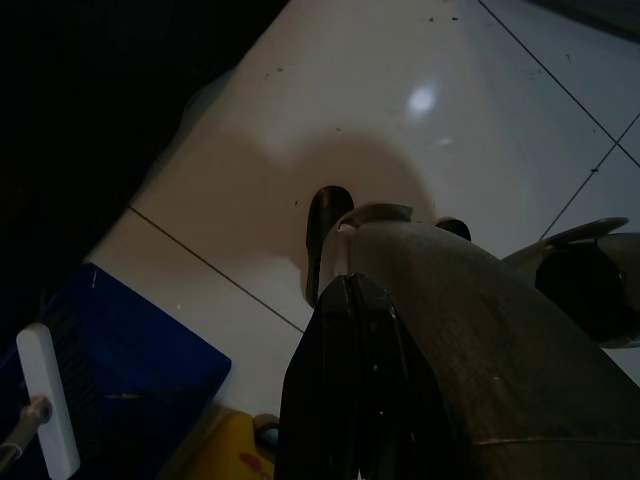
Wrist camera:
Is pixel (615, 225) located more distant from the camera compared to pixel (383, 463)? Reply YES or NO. YES
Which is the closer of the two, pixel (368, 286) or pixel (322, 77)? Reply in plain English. Pixel (368, 286) sits closer.
